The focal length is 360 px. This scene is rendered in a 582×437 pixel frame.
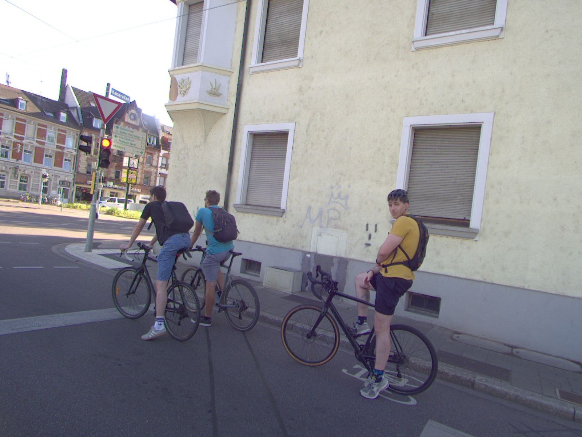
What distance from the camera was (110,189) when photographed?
58.8 m

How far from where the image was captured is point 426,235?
3.46 metres

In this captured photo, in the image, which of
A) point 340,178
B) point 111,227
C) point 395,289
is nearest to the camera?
point 395,289

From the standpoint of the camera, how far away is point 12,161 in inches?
1954

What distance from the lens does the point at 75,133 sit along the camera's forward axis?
55.7 m

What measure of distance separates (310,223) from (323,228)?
332 mm

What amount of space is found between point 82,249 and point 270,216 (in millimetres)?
6227

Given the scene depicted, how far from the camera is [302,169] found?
26.2 ft

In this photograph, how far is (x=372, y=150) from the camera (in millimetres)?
7095

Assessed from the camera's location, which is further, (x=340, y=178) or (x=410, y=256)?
(x=340, y=178)

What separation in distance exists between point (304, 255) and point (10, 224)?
554 inches

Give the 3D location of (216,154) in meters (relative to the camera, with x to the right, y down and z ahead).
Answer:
(-1.93, -1.61, 9.52)

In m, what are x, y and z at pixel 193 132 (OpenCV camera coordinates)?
(-2.64, -2.26, 9.96)

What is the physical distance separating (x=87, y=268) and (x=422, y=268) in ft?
24.9

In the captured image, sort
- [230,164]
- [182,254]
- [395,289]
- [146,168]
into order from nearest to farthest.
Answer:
[395,289]
[182,254]
[230,164]
[146,168]

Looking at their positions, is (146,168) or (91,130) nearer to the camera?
(91,130)

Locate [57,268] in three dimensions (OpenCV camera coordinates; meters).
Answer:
(-4.96, 1.03, 7.84)

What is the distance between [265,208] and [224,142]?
7.01ft

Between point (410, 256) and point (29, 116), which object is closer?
point (410, 256)

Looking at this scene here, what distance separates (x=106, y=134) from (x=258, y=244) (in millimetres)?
59673

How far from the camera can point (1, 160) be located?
4846 cm

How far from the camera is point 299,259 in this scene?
7766 mm

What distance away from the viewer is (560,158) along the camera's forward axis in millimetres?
5393
